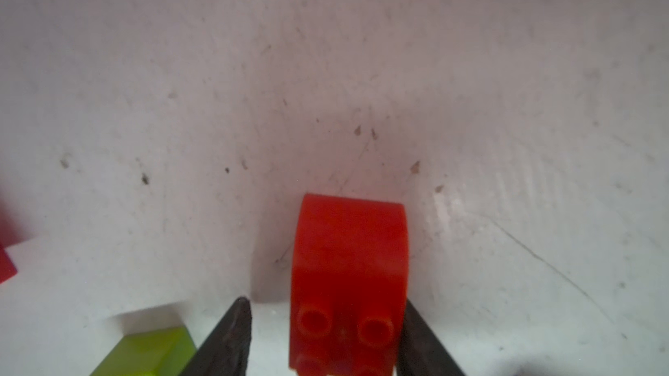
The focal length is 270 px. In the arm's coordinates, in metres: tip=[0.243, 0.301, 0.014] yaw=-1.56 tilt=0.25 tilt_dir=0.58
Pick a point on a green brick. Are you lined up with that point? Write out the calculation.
Green brick: at (147, 360)
Going straight down, the gripper lands at: (325, 311)
Gap right in the image ≈ -0.066 m
Gap up in the image ≈ -0.022 m
Image right, in the arm's axes = (cos(yaw), sin(yaw)) = (cos(-1.56), sin(-1.56)) = (0.011, -1.000)
Image up, in the arm's axes = (-sin(yaw), cos(yaw)) = (1.000, 0.011)
Move = gap right · image right + gap up · image up = -0.066 · (0.011, -1.000) + (-0.022) · (1.000, 0.011) = (-0.023, 0.066) m
Target = tip + move = (0.243, 0.301) + (-0.023, 0.066) = (0.220, 0.367) m
Distance to move = √((-0.023)² + 0.066²) = 0.070 m
Lined up (within 0.02 m)? 0.070 ≥ 0.02, so no
